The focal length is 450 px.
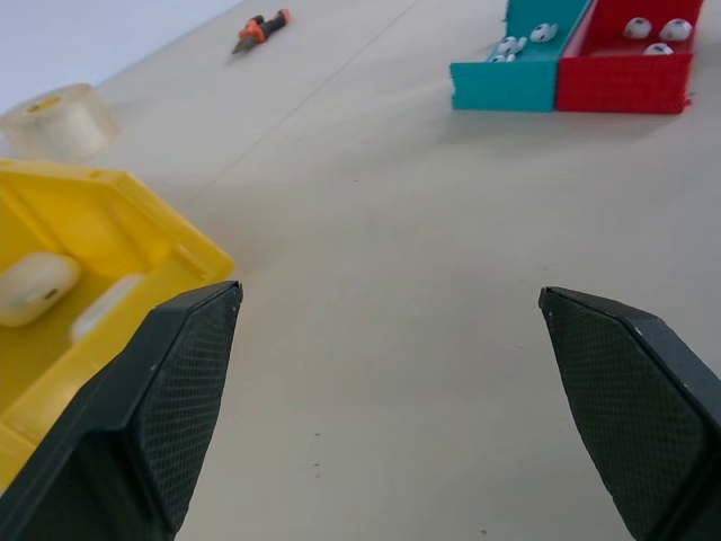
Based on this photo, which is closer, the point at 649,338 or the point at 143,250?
the point at 649,338

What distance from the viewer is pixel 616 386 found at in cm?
7.3

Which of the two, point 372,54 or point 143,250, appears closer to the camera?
point 143,250

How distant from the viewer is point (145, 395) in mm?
59

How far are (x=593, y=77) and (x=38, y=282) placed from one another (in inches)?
14.02

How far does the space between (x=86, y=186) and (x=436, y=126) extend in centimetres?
22.8

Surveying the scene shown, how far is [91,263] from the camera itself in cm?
28.6

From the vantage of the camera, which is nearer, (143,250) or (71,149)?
(143,250)

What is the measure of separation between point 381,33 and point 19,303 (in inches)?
17.02

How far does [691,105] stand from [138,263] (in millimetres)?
339

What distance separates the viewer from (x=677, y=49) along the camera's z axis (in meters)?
0.304

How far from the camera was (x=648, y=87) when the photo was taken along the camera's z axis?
25.8 centimetres

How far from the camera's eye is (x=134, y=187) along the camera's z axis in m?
0.217

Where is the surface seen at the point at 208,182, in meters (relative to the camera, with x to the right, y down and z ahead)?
(-0.121, -0.073, 0.357)

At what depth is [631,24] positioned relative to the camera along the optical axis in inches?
12.30

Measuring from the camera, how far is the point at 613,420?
0.074m

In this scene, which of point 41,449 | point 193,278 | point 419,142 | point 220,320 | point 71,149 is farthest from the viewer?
point 71,149

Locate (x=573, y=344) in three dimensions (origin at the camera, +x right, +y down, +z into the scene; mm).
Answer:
(43, 14, 88)

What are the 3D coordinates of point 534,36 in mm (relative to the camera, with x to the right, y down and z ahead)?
(137, -185, 343)

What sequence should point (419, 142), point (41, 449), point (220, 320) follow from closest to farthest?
point (41, 449)
point (220, 320)
point (419, 142)

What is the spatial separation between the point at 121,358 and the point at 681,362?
83 mm

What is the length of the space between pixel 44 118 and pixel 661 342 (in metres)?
0.533

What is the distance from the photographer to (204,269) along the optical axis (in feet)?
0.714
